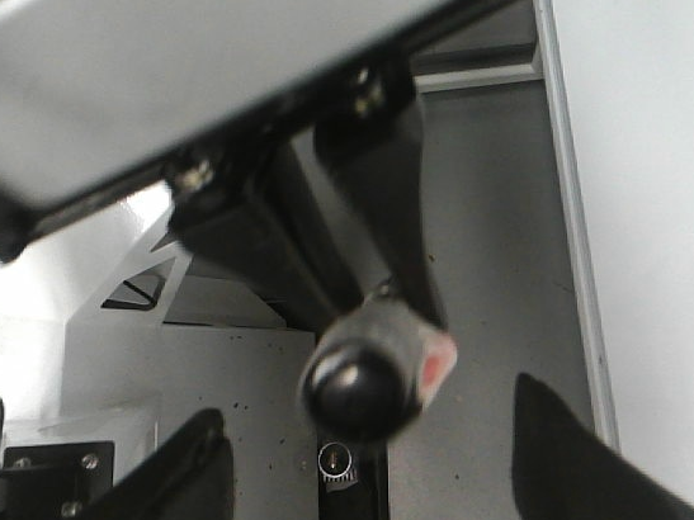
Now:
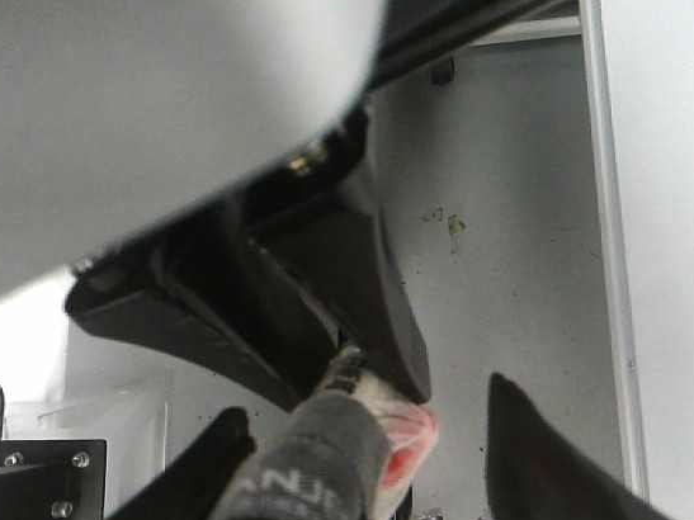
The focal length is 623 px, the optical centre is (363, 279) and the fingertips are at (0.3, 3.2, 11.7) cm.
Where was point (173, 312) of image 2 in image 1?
[257, 233]
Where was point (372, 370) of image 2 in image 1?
[404, 299]
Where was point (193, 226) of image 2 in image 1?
[276, 157]
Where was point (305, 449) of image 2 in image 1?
[376, 319]
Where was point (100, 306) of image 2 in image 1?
[204, 222]
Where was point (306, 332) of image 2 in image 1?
[344, 275]
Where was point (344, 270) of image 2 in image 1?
[394, 203]
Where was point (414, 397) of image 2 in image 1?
[436, 323]
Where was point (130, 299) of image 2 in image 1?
[228, 218]
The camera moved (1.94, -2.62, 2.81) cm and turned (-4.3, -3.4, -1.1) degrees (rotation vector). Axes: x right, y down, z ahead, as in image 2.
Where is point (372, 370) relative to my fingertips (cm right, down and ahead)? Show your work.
Match in image 1: (404, 299)
Lens distortion: small
Corrected for the turn = (404, 299) rotated by (4.3, 3.4, 1.1) degrees = (441, 253)
Disparity in y = 253 − 370 = -117 px
Pixels from centre = 253 − 279 = -26 px
Depth = (focal length × move down − pixels from centre × move ahead) ÷ disparity = (623 × (-2.62) − (-26) × 2.81) ÷ (-117) = (-1632.26 − (-73.06)) ÷ (-117) = -1559.2 ÷ (-117) = 13.3 cm
Right of the camera = (x − centre x) × depth ÷ focal length = (372 − 363) × 13.3 ÷ 623 = 0.2 cm
Down from the camera = (y − centre y) × depth ÷ focal length = (370 − 279) × 13.3 ÷ 623 = 1.9 cm
From the fingertips = (right, down, depth) − fingertips = (0.2, 1.9, 13.3) − (0.3, 3.2, 11.7) = (-0.1, -1.3, 1.6) cm
Would the fingertips close on that exact spot? no
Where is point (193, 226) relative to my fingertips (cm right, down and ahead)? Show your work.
Match in image 1: (276, 157)
Lens distortion: small
Corrected for the turn = (276, 157) rotated by (4.3, 3.4, 1.1) degrees = (315, 107)
Disparity in x = 315 − 193 = 122 px
Pixels from centre = 315 − 363 = -48 px
Depth = (focal length × move right − pixels from centre × move ahead) ÷ disparity = (623 × 1.94 − (-48) × 2.81) ÷ 122 = (1208.62 − (-134.88)) ÷ 122 = 1343.5 ÷ 122 = 11.0 cm
Right of the camera = (x − centre x) × depth ÷ focal length = (193 − 363) × 11.0 ÷ 623 = -3.0 cm
Down from the camera = (y − centre y) × depth ÷ focal length = (226 − 279) × 11.0 ÷ 623 = -0.9 cm
From the fingertips = (right, down, depth) − fingertips = (-3.0, -0.9, 11.0) − (0.3, 3.2, 11.7) = (-3.3, -4.1, -0.7) cm
Would the fingertips close on that exact spot? no
